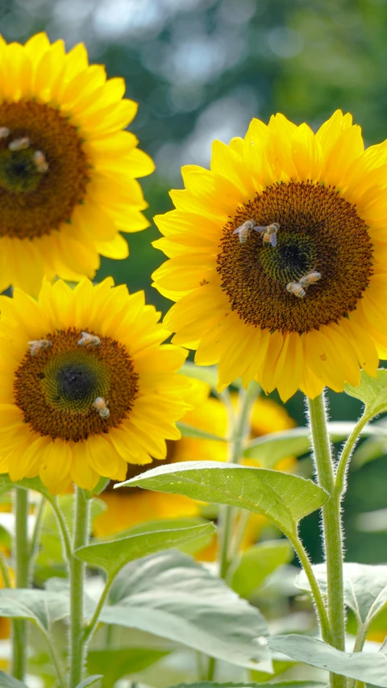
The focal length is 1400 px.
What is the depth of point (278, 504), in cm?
82.9
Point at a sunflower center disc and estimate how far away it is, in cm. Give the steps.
Position in the image: (296, 256)
Opposite edges: (231, 308), (355, 211)
Size in pixels = √((355 − 231)² + (308 − 211)²) = 157 px
Actual size ≈ 9.9 cm
Depth = focal length × actual size ÷ size in pixels = 1400 × 9.9 ÷ 157 = 88.3 cm
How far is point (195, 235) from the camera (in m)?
0.903
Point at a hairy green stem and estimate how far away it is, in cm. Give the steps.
Position in the image: (78, 590)
Opposite edges: (73, 687), (80, 489)
Size in pixels = √((80 − 73)² + (687 − 489)²) = 198 px
Actual size ≈ 12.9 cm
Depth = focal length × actual size ÷ size in pixels = 1400 × 12.9 ÷ 198 = 91.2 cm
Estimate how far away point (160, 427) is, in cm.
94.0
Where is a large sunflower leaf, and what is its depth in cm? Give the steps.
Position in the image: (239, 489)
Opposite edges: (118, 485), (322, 503)
Size in pixels = √((322 − 118)² + (503 − 485)²) = 205 px
Actual size ≈ 11.9 cm
Depth = focal length × actual size ÷ size in pixels = 1400 × 11.9 ÷ 205 = 81.3 cm
